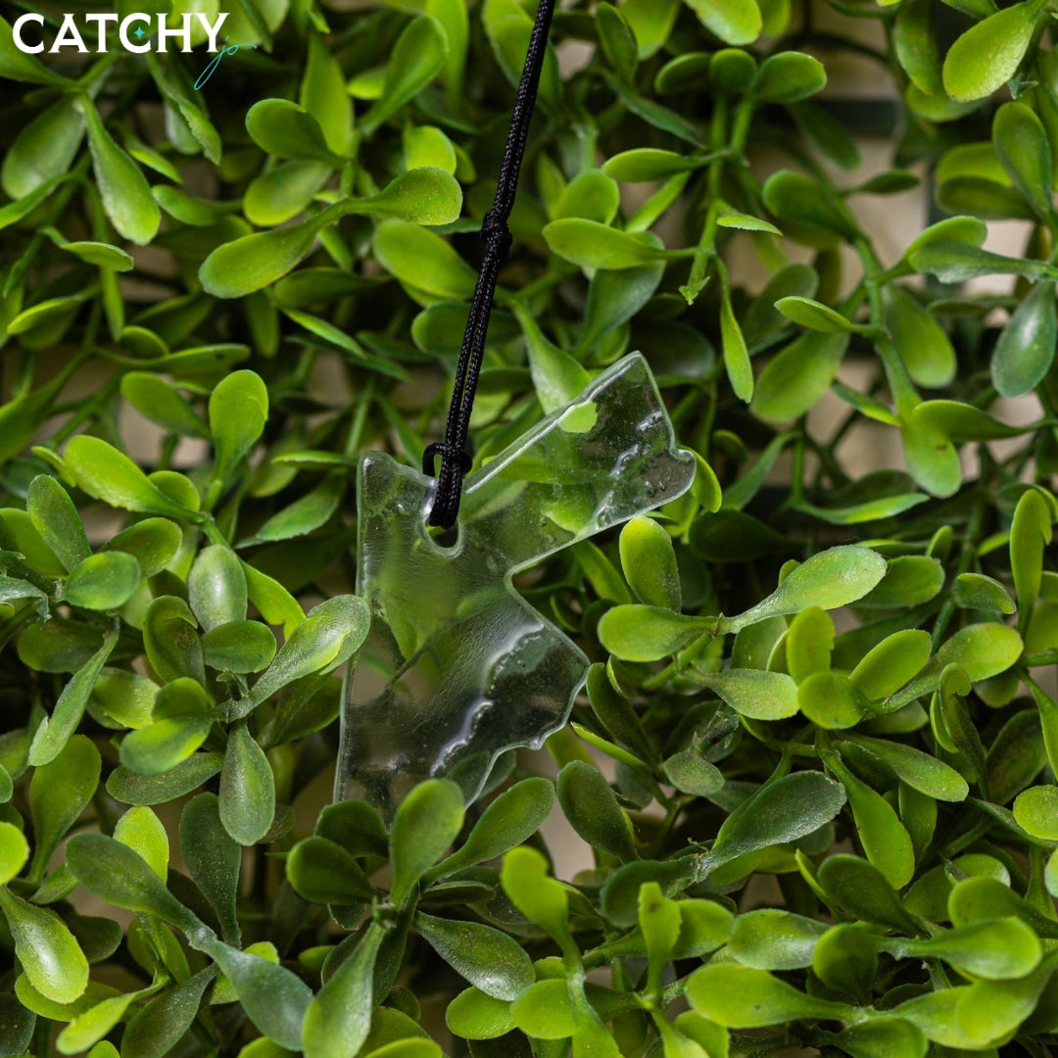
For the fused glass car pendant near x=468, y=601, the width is 35 millimetres.
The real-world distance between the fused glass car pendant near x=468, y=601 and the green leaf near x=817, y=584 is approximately 44 millimetres.
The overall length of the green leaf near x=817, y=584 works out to 22 millimetres.
